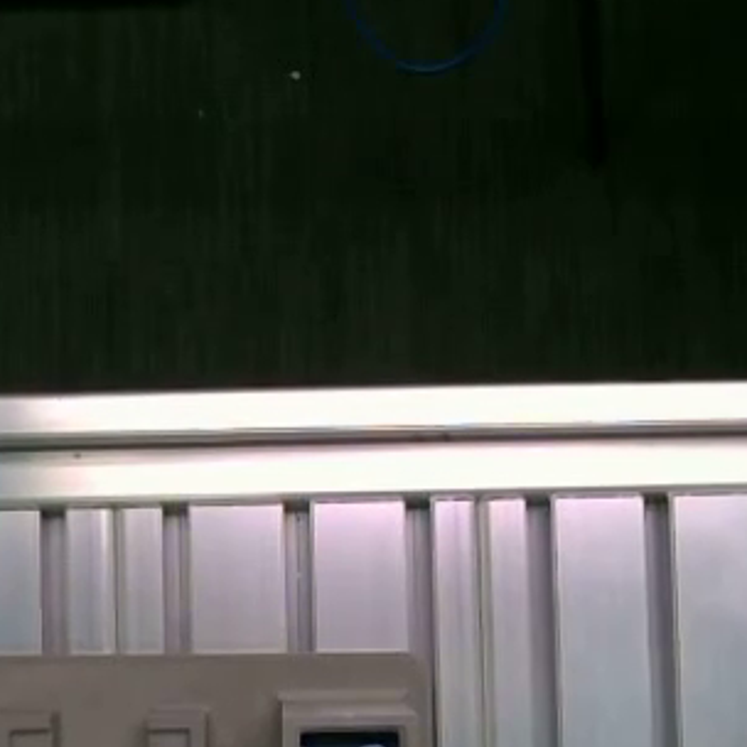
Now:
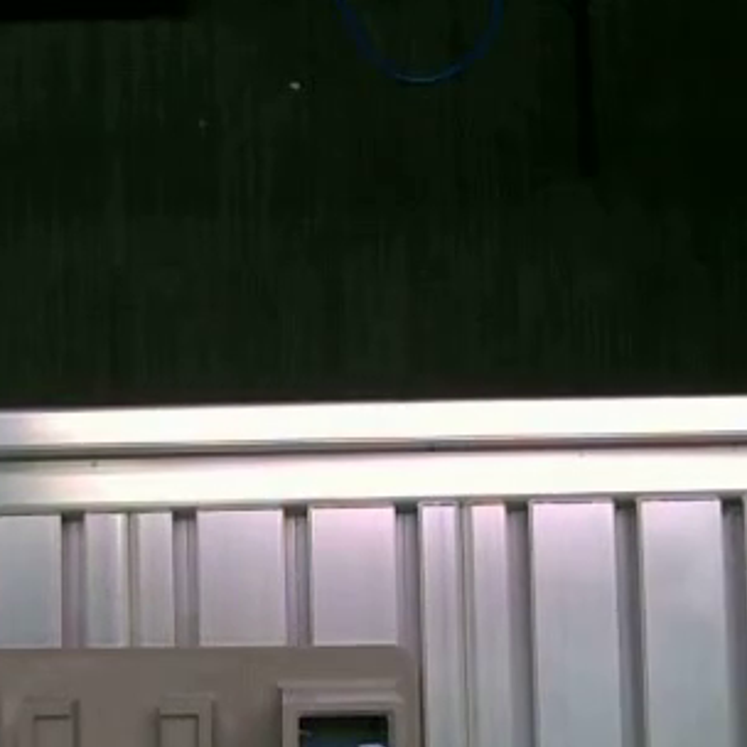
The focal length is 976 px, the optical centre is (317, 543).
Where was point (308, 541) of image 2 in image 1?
[310, 539]
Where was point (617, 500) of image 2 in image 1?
[647, 493]
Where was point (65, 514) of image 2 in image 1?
[45, 510]
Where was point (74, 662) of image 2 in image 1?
[54, 671]
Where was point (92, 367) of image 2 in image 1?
[87, 363]
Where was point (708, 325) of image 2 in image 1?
[719, 320]
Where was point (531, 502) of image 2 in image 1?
[554, 496]
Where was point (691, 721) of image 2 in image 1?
[728, 734]
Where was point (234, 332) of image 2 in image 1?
[233, 328]
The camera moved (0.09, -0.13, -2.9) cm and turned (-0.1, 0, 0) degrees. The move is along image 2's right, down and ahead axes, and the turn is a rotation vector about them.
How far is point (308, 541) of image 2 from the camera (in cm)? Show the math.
Match in image 1: (310, 539)
Lens distortion: small
Without the rotation = (310, 539) rotated by (0.1, 0, 0) degrees = (310, 537)
Disparity in y = 537 - 541 = -4 px, too small to triangulate
Estimated depth ~ 34.9 cm
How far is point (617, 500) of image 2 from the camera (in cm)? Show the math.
Match in image 1: (647, 493)
Lens distortion: small
Without the rotation = (647, 493) rotated by (0.1, 0, 0) degrees = (647, 491)
Disparity in x = 647 - 617 = 30 px
Pixels from centre = 647 - 317 = 330 px
Depth = (focal length * move right - pixels from centre * move ahead) / disparity = (976 * 0.09 - 330 * (-2.9)) / 30 = (87.84 - (-957)) / 30 = 1044.84 / 30 = 34.8 cm
